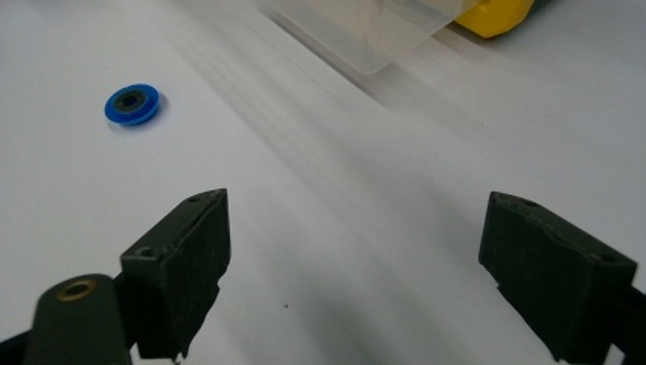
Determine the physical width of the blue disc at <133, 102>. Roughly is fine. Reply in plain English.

Around 0.03 metres across.

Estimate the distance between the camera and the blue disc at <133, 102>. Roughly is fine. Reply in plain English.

It's roughly 0.19 metres from the lens.

